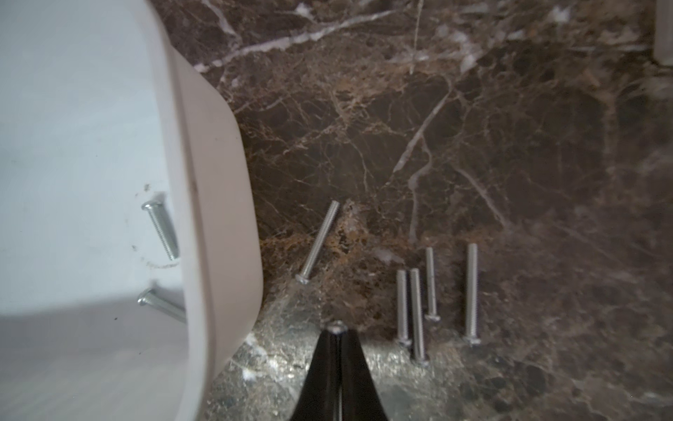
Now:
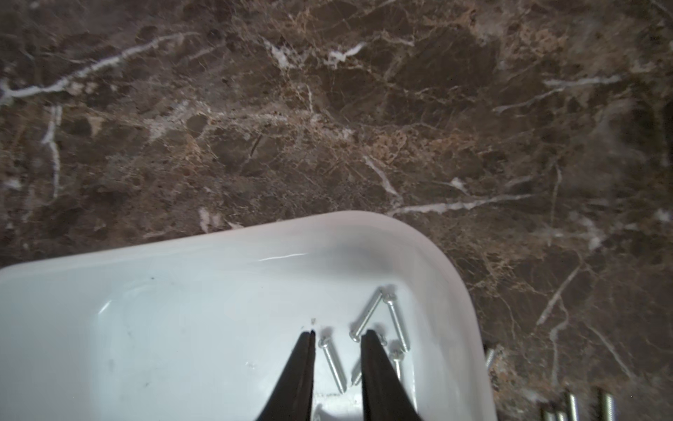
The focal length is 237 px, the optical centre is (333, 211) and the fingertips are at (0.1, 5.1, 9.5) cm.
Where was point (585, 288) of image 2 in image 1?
[453, 121]
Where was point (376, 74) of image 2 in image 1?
out of view
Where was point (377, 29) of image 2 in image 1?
out of view
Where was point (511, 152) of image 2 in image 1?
out of view
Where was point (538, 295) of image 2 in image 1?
[395, 136]
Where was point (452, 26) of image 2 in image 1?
out of view
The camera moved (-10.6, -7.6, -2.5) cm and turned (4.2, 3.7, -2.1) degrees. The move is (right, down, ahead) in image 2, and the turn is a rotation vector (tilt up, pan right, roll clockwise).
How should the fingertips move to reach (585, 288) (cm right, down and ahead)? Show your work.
Match in image 1: (453, 121)
Lens distortion: small
With the camera's turn undone = (453, 121) rotated by (-4.2, -3.7, 2.1) degrees = (435, 147)
Parallax in x = 435 - 585 = -150 px
Pixels from centre = 435 - 333 = 102 px
Depth = (focal length · move right - pixels from centre · move ahead) / parallax = (237 · (-10.6) - 102 · (-2.5)) / (-150) = (-2512.2 - (-255)) / (-150) = -2257.2 / (-150) = 15.0 cm
Right of the camera ≈ 16.0 cm
Down from the camera ≈ 4.6 cm
From the fingertips = (right, down, depth) - fingertips = (16.0, 4.6, 15.0) - (0.1, 5.1, 9.5) = (15.9, -0.5, 5.5) cm
Between the fingers? no
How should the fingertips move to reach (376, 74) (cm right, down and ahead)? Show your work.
Match in image 1: out of view, so can't triangulate
Depth by eye ≈ 17.1 cm
Right of the camera ≈ 3.1 cm
Down from the camera ≈ -9.2 cm
From the fingertips = (right, down, depth) - fingertips = (3.1, -9.2, 17.1) - (0.1, 5.1, 9.5) = (3.0, -14.3, 7.6) cm
Between the fingers? no
